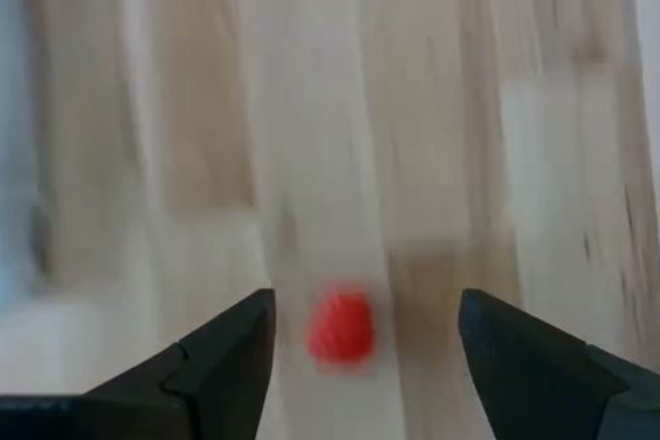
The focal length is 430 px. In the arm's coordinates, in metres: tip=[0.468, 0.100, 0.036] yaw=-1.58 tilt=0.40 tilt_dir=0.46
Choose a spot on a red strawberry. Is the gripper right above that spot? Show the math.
Red strawberry: pixel (341, 334)
Spot straight below the gripper: (389, 291)
Offset right in the picture ≈ -0.015 m
Offset up in the picture ≈ -0.012 m
Picture right, in the arm's axes = (cos(yaw), sin(yaw)) = (cos(-1.58), sin(-1.58)) = (-0.009, -1.000)
Picture up, in the arm's axes = (-sin(yaw), cos(yaw)) = (1.000, -0.009)
Move = offset right × picture right + offset up × picture up = -0.015 × (-0.009, -1.000) + (-0.012) × (1.000, -0.009) = (-0.012, 0.015) m
Goal = tip + move = (0.468, 0.100) + (-0.012, 0.015) = (0.456, 0.115) m
Distance to move = √((-0.012)² + 0.015²) = 0.019 m
Lined up (within 0.02 m)? 0.019 < 0.02, so yes
